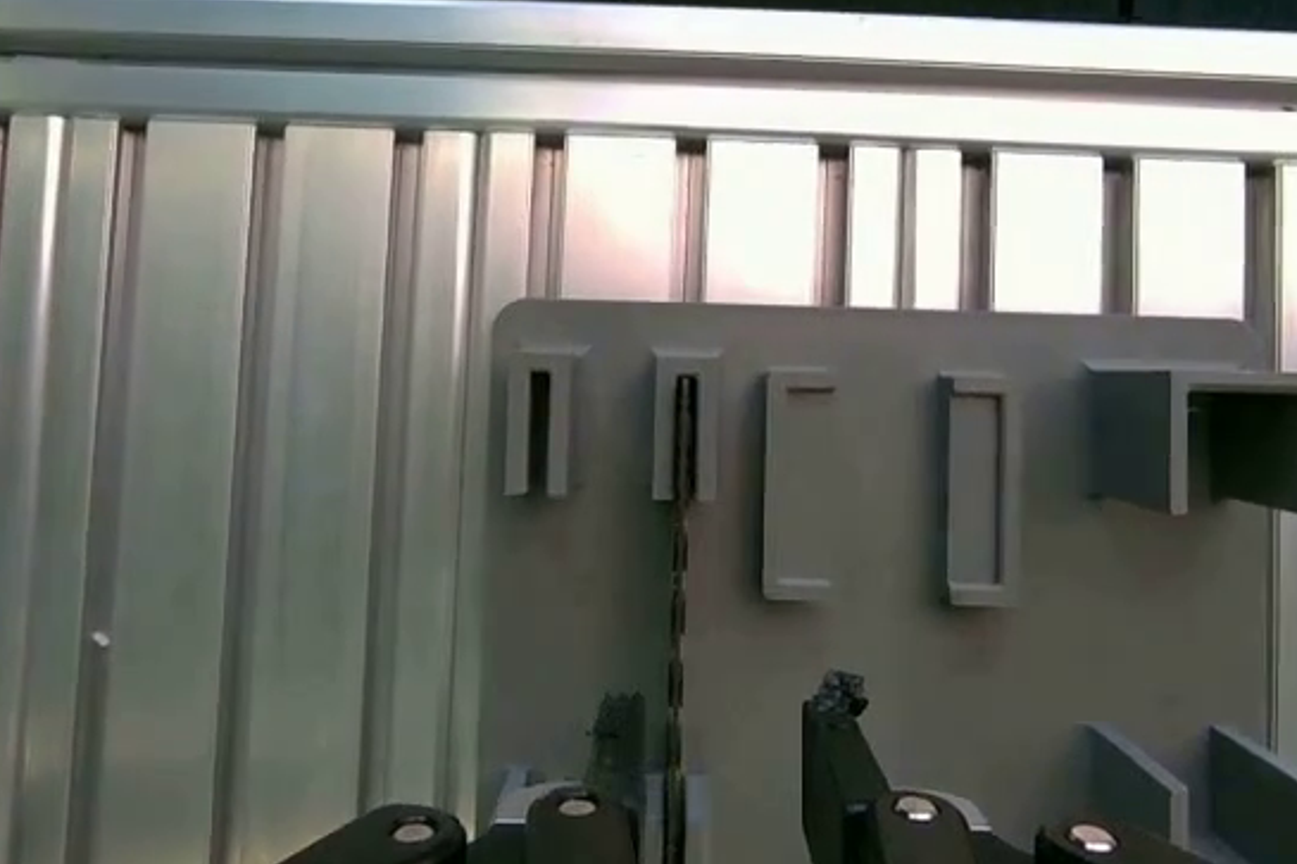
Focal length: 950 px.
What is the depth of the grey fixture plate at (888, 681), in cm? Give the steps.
Actual size ≈ 20.8 cm
Opposite edges: (487, 581), (1267, 603)
Size in pixels = sqrt((1267 - 487)^2 + (603 - 581)^2) = 780 px
Distance from the camera = focal length * actual size / size in pixels = 950 * 20.8 / 780 = 25.3 cm
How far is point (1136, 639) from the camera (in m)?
0.248
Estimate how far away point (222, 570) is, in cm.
25.7
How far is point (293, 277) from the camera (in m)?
0.263
